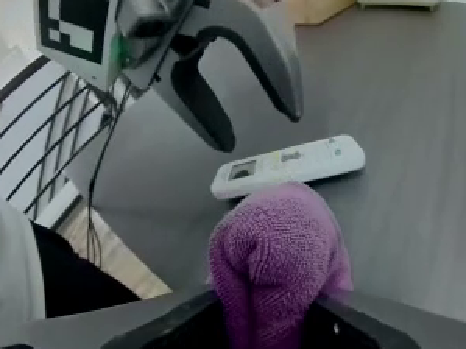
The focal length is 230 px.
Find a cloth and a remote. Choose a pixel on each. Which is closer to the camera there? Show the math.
Cloth: at (279, 273), depth ~ 7.9 cm
Remote: at (289, 162), depth ~ 20.5 cm
Comparison: 7.9 < 20.5
Closer to the camera: cloth
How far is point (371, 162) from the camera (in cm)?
20.8
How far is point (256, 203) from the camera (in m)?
0.094
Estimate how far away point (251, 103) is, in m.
0.333
